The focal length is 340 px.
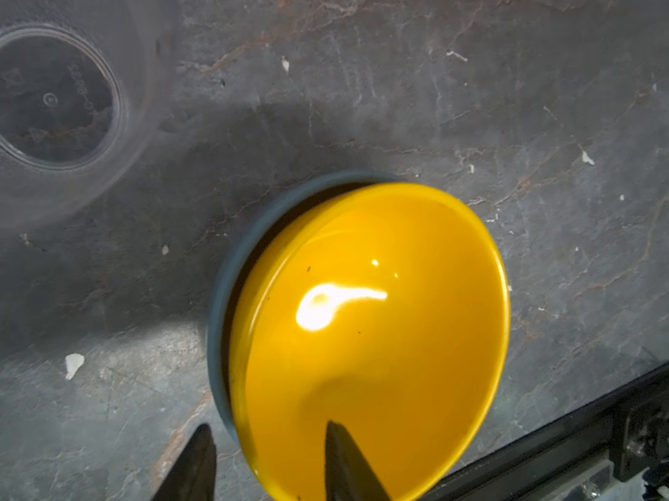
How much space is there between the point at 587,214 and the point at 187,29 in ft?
0.944

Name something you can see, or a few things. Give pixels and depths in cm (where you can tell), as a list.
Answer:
- counter (473,67): 20.5 cm
- blue bowl (217,303)

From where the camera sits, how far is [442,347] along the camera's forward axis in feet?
0.513

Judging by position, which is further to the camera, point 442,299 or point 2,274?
point 442,299

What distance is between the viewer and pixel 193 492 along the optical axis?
6.6 centimetres

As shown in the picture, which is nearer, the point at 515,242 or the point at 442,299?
the point at 442,299

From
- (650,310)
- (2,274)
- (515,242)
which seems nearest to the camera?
(2,274)

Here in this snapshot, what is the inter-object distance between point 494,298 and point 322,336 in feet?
0.233

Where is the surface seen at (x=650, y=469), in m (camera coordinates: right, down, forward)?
(0.293, 0.195, 0.391)

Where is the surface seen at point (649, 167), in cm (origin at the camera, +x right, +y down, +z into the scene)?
(23.8, -6.1, 31.4)

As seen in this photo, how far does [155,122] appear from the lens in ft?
0.405

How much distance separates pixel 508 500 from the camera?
29.0 cm

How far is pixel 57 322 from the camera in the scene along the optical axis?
4.54 inches

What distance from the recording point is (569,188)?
0.876ft

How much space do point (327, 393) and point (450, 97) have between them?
159 millimetres

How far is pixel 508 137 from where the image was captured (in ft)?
0.749

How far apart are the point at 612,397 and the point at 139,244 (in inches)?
15.61

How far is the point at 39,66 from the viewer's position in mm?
101
